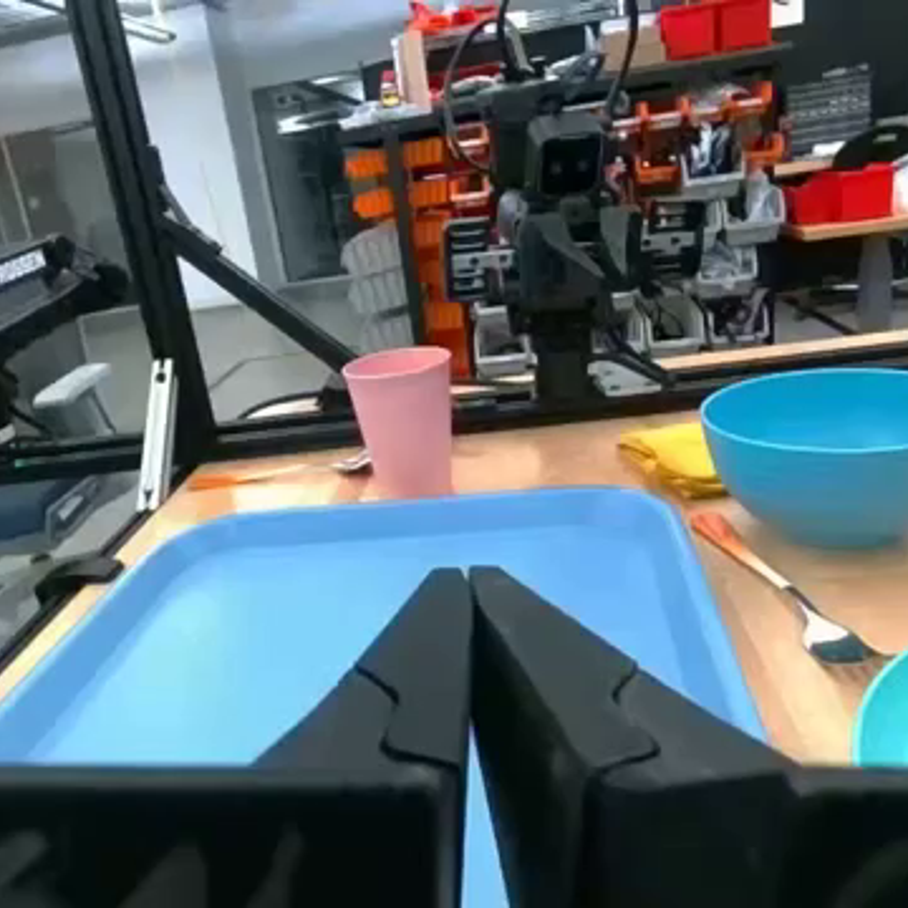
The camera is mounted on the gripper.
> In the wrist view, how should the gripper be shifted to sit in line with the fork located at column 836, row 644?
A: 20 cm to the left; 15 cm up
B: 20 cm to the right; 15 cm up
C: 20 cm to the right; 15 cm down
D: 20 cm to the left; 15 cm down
C
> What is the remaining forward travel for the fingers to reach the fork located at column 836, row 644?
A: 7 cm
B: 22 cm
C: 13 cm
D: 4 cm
B
